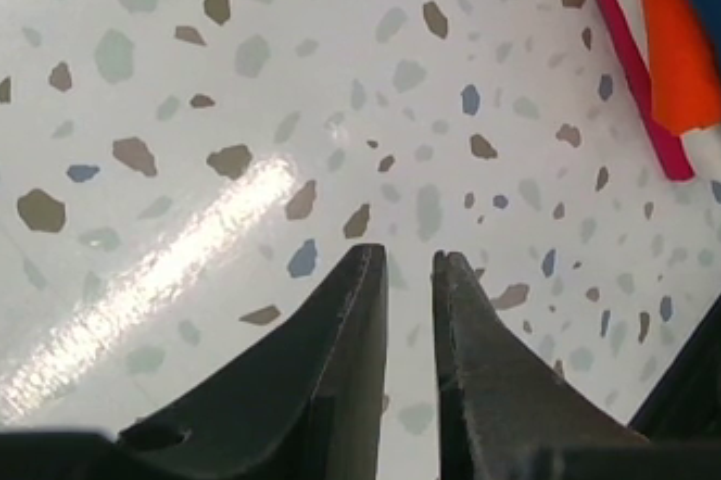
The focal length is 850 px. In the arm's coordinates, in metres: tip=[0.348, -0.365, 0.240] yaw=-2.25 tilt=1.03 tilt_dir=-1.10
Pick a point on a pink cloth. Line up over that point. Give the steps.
Pink cloth: pixel (669, 150)
Spot straight below the gripper: (105, 209)
Gap right in the picture ≈ 0.324 m
Gap up in the picture ≈ 0.028 m
Picture right, in the arm's axes = (cos(yaw), sin(yaw)) = (cos(-2.25), sin(-2.25)) = (-0.628, -0.778)
Picture up, in the arm's axes = (-sin(yaw), cos(yaw)) = (0.778, -0.628)
Move = gap right × picture right + gap up × picture up = 0.324 × (-0.628, -0.778) + 0.028 × (0.778, -0.628) = (-0.182, -0.270) m
Goal = tip + move = (0.348, -0.365) + (-0.182, -0.270) = (0.166, -0.635) m
Length of the move = √((-0.182)² + (-0.270)²) = 0.326 m
Lined up to begin with (within 0.02 m)? 0.326 ≥ 0.02, so no
